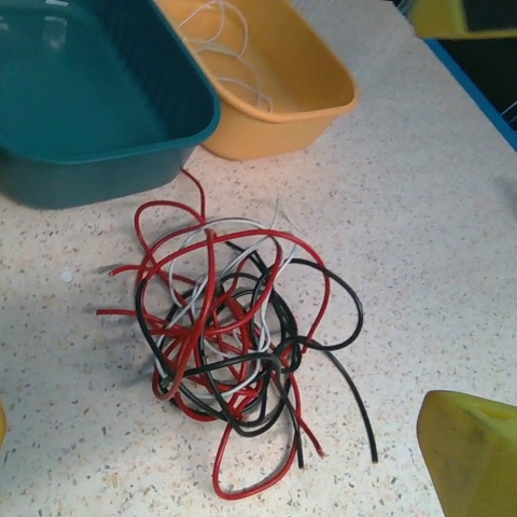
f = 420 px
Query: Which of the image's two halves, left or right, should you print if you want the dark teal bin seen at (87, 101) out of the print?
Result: Right.
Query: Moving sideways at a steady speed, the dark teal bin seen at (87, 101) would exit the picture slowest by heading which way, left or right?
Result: Right.
